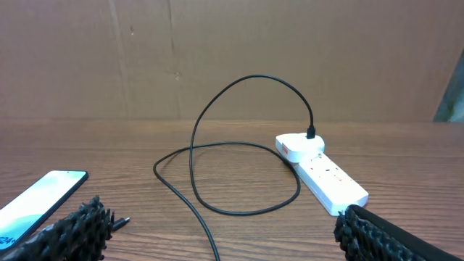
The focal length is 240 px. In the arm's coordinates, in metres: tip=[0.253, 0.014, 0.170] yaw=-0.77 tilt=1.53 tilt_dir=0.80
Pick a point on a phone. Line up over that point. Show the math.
Phone: pixel (31, 207)
Spot straight below the gripper: below the image
Offset right in the image ≈ -0.295 m
Offset up in the image ≈ 0.182 m
Image right, in the arm's axes = (cos(yaw), sin(yaw)) = (cos(-0.77), sin(-0.77)) = (0.718, -0.696)
Image up, in the arm's axes = (-sin(yaw), cos(yaw)) = (0.696, 0.718)
Move = offset right · image right + offset up · image up = -0.295 · (0.718, -0.696) + 0.182 · (0.696, 0.718) = (-0.085, 0.336) m
Target = tip + move = (0.253, 0.014) + (-0.085, 0.336) = (0.168, 0.350) m
Length of the move = √((-0.085)² + 0.336²) = 0.347 m
Lined up before the move (within 0.02 m)? 0.347 ≥ 0.02, so no
